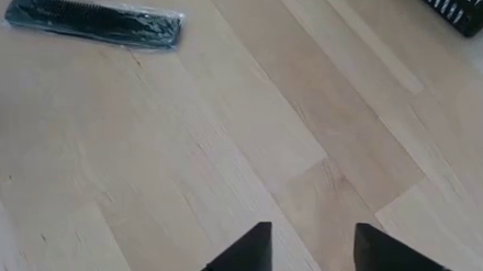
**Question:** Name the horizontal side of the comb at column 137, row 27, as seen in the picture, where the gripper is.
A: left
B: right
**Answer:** B

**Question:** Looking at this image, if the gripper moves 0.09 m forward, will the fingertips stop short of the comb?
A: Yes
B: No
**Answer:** A

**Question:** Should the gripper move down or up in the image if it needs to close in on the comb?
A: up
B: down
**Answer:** A

